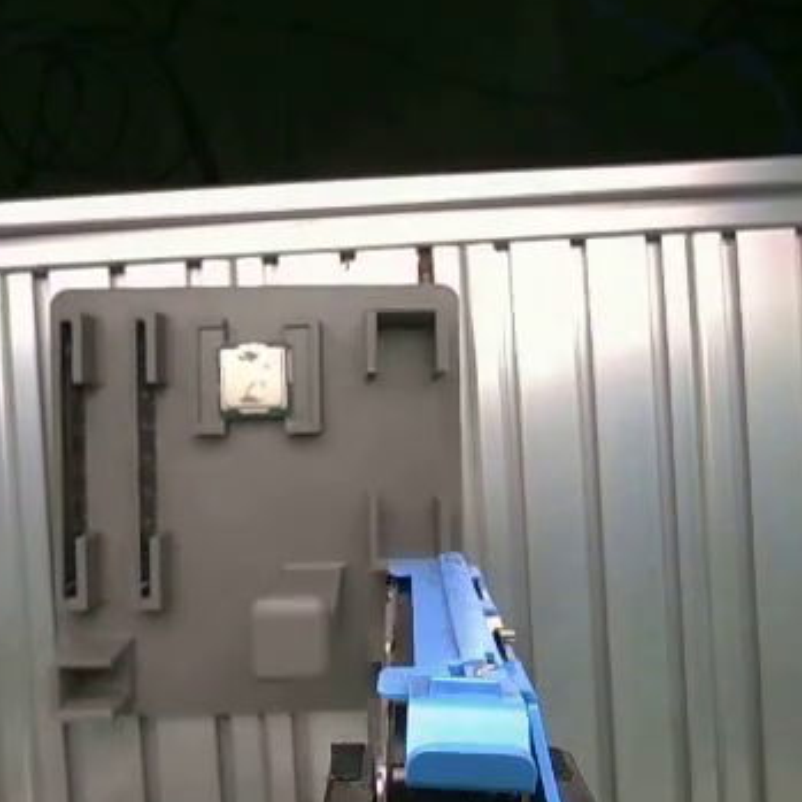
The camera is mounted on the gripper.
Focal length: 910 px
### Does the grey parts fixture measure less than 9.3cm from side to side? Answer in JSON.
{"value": false}

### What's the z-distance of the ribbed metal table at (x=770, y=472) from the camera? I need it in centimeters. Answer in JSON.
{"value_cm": 47.7}

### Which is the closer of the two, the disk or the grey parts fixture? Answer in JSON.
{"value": "disk"}

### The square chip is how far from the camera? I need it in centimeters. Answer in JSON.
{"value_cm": 45.1}

